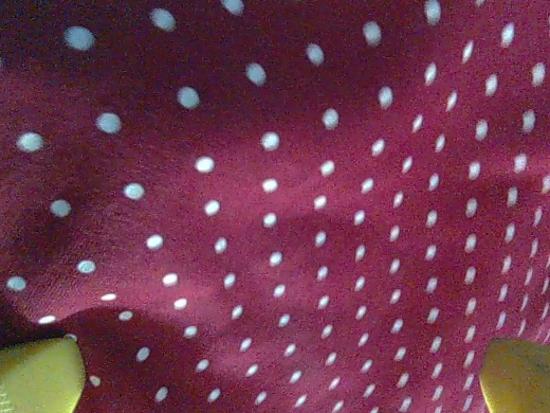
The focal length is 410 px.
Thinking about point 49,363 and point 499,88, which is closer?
point 49,363

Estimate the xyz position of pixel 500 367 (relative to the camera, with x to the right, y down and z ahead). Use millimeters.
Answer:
(47, 34, 86)

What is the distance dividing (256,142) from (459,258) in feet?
0.283

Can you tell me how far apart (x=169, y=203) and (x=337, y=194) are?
0.041 metres

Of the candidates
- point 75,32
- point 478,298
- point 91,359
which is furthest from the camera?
point 478,298

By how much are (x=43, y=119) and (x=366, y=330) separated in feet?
0.347

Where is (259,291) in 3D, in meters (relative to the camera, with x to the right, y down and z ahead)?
(-0.004, 0.021, 0.104)

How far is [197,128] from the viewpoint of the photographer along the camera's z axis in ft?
0.263

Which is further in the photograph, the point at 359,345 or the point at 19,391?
the point at 359,345

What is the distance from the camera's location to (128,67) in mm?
72

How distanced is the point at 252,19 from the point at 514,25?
0.222 ft

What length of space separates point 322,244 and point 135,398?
0.061 m

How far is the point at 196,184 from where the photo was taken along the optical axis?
84 mm

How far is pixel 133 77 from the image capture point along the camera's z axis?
0.240ft

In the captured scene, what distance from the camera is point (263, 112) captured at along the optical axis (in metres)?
0.084

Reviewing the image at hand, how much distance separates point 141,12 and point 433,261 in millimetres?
107

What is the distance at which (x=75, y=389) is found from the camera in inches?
3.69

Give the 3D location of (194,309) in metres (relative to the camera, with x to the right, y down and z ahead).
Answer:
(-0.019, 0.024, 0.097)

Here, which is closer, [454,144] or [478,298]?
[454,144]

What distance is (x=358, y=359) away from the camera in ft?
0.437

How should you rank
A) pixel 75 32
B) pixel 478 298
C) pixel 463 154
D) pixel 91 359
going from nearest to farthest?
pixel 75 32
pixel 91 359
pixel 463 154
pixel 478 298

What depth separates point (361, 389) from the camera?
14.0 cm

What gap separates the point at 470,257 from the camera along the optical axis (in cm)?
13.6
